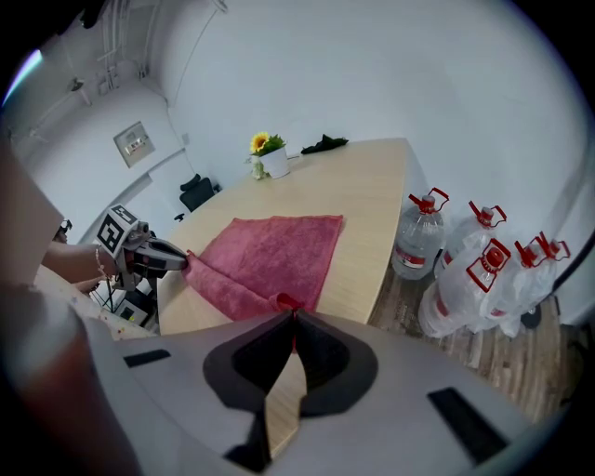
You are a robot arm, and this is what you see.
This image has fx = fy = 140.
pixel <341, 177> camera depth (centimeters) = 32
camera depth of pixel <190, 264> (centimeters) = 24
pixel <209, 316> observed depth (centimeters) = 15
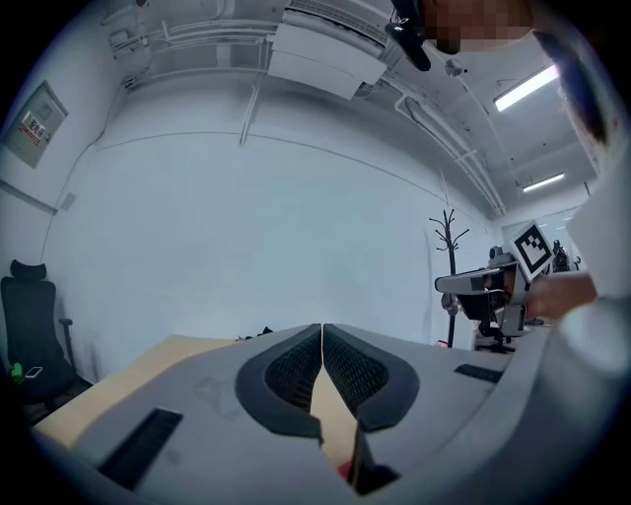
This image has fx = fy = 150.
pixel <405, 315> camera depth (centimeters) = 115
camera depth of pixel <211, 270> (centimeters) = 73
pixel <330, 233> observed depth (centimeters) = 101
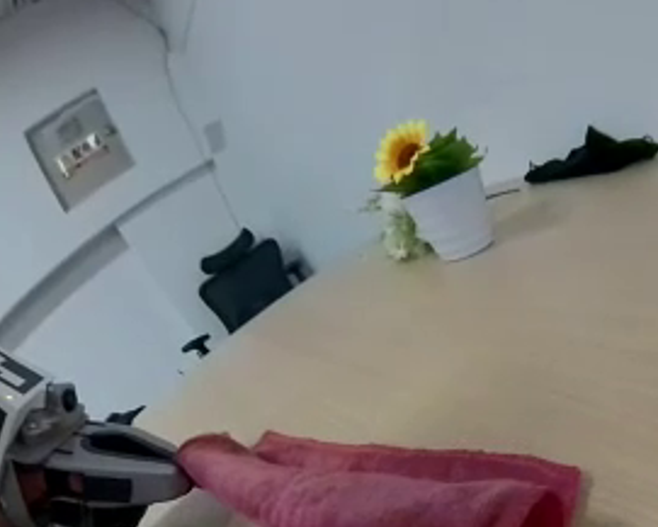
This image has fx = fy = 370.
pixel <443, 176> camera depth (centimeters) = 43
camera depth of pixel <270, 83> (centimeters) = 164
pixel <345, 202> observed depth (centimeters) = 159
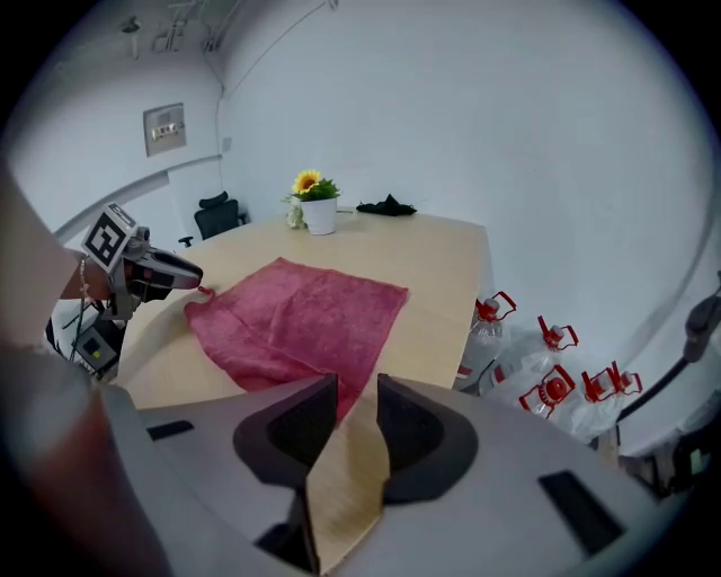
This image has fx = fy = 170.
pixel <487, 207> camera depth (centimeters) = 53
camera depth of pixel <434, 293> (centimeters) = 24
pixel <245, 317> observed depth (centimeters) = 21
